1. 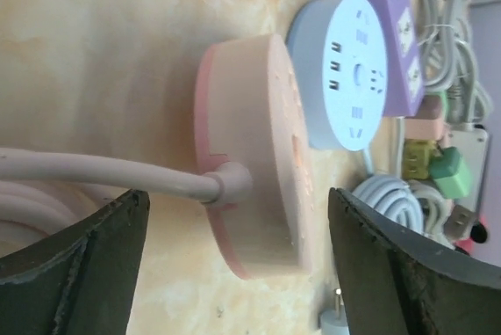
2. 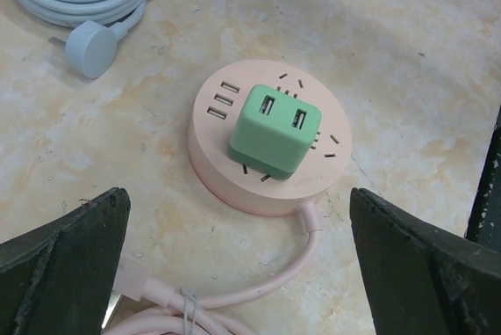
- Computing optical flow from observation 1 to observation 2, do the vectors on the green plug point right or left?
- left
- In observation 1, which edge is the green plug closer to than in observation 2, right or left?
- right
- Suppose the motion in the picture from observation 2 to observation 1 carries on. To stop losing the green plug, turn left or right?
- right
